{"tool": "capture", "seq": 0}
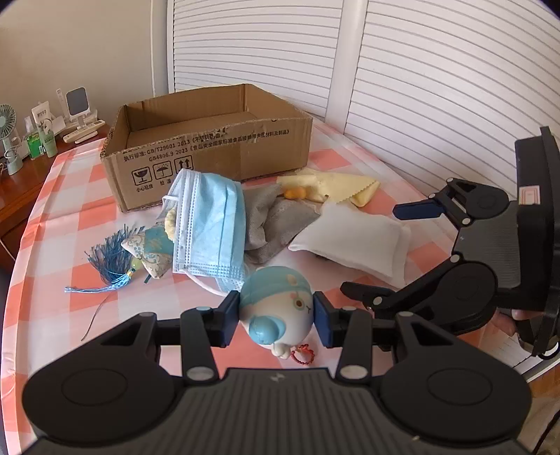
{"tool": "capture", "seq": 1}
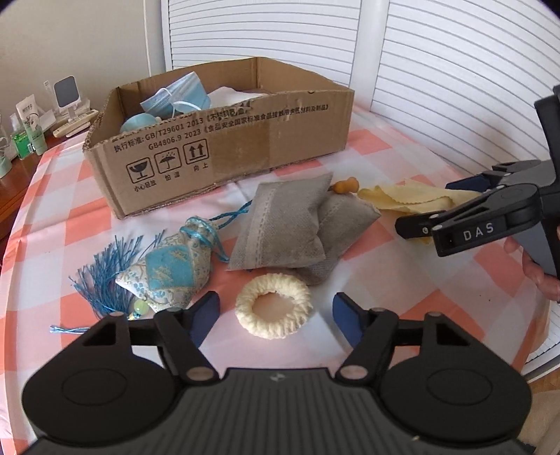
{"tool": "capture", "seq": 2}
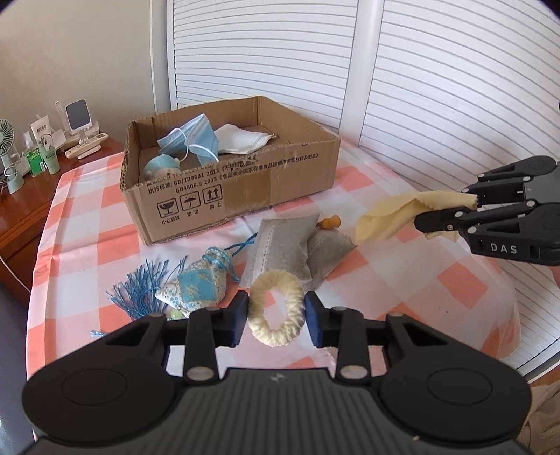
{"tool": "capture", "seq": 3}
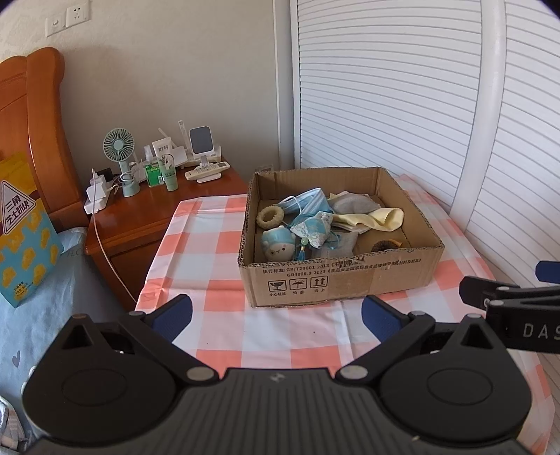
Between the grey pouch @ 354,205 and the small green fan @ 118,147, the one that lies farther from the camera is the small green fan.
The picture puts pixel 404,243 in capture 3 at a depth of 37.2 centimeters.
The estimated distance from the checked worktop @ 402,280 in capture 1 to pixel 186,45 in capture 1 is 90.8 centimeters.
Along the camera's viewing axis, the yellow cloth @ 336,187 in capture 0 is 28.3 centimeters out.
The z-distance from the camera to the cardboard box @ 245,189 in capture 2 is 27.7 centimeters.
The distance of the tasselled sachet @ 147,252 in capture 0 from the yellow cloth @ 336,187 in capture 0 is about 20.5 centimeters.
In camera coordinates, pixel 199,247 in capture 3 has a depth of 42.1 centimeters.
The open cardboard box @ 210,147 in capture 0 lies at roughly 26.5 centimeters from the camera.
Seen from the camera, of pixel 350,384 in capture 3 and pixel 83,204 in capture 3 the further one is pixel 83,204 in capture 3.
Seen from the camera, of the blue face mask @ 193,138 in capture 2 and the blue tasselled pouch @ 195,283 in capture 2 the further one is the blue face mask.
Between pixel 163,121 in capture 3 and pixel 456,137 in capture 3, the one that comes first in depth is pixel 456,137 in capture 3.
